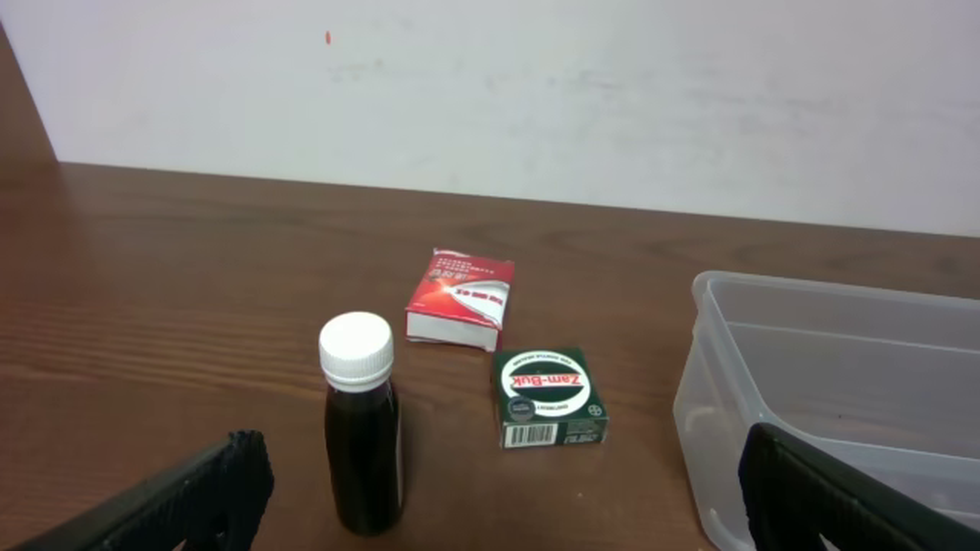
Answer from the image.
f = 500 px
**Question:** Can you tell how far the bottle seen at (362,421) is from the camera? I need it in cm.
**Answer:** 20.8

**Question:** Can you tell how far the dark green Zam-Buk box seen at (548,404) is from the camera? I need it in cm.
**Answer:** 29.5

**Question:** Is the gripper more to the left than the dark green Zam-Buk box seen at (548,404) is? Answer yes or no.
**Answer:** yes

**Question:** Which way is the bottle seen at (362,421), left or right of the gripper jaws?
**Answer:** left

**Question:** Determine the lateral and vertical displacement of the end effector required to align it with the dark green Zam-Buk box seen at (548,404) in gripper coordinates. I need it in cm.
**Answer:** right: 3.3; down: 12.6

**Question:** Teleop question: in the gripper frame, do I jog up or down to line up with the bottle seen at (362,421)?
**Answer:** down

